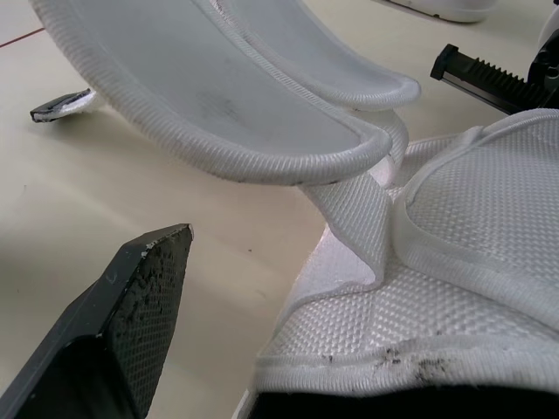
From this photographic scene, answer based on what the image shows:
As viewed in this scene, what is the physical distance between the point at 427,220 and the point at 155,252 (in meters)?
0.065

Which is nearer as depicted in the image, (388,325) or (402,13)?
(388,325)

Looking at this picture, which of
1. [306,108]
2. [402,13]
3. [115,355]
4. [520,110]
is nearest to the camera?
[115,355]

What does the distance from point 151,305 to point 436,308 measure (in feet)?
0.190

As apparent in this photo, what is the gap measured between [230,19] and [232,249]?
83 millimetres

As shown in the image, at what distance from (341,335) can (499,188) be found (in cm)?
5.7

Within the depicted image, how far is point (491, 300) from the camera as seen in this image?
0.070 m

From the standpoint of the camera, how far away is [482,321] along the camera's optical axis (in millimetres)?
68

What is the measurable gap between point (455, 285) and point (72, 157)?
18.4cm

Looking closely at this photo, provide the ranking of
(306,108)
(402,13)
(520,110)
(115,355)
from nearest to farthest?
(115,355) < (306,108) < (520,110) < (402,13)

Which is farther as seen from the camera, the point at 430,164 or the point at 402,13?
the point at 402,13

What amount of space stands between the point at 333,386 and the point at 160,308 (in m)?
0.040

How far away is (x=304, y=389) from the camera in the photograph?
0.227ft

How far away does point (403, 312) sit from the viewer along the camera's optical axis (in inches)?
2.79

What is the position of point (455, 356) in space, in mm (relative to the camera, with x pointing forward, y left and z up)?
(60, -31, -26)

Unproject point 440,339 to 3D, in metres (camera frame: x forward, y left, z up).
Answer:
(0.067, -0.031, -0.025)

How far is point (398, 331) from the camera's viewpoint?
0.234 ft

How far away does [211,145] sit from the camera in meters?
0.061

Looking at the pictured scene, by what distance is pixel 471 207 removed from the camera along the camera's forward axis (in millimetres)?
85

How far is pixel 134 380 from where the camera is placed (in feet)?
0.211

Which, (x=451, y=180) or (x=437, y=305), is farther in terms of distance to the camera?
(x=451, y=180)

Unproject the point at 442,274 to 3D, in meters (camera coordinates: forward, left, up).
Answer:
(0.072, -0.034, -0.014)

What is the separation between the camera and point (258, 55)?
0.316 feet
